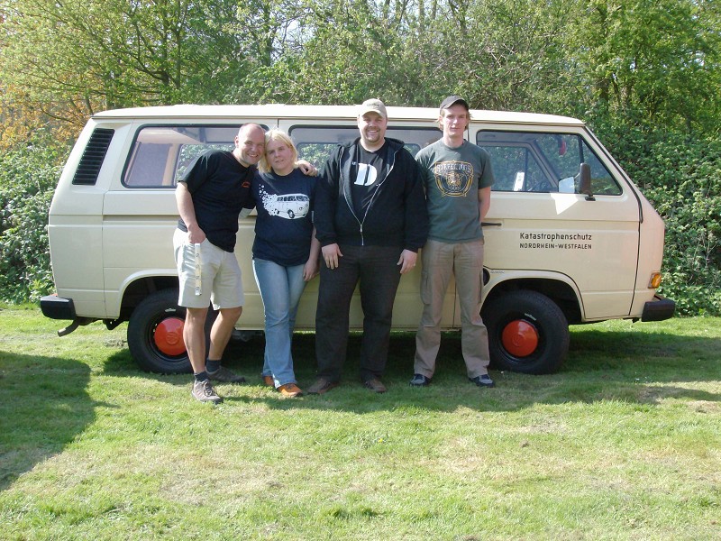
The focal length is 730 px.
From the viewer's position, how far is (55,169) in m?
10.7

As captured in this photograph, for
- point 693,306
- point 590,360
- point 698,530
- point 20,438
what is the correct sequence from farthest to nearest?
point 693,306
point 590,360
point 20,438
point 698,530

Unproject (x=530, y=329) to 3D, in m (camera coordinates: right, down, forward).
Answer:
(1.37, 0.48, 5.89)

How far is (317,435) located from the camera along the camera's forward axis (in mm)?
4438

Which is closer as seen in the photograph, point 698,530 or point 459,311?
point 698,530

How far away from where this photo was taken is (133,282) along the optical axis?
5859mm

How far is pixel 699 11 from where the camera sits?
13719 mm

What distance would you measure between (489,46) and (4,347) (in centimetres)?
753

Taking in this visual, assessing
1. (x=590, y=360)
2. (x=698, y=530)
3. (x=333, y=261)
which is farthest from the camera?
(x=590, y=360)

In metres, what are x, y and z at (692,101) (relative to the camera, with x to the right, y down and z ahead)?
(6.11, -3.11, 13.44)

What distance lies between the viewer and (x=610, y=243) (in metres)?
5.75

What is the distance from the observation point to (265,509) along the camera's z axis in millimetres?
3373

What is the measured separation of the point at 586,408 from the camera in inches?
196

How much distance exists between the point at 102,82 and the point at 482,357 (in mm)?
13069

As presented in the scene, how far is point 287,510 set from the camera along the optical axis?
11.1 feet

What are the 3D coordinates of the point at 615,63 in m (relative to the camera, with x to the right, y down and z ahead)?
(4.23, -3.44, 12.13)

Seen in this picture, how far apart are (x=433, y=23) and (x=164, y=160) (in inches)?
236

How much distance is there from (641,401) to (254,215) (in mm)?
3152

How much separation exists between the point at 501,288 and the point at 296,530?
3303mm

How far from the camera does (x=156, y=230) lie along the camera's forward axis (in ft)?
18.6

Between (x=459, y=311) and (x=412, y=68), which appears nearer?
(x=459, y=311)

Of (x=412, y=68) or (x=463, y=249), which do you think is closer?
(x=463, y=249)

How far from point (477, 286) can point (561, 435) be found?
1416 mm
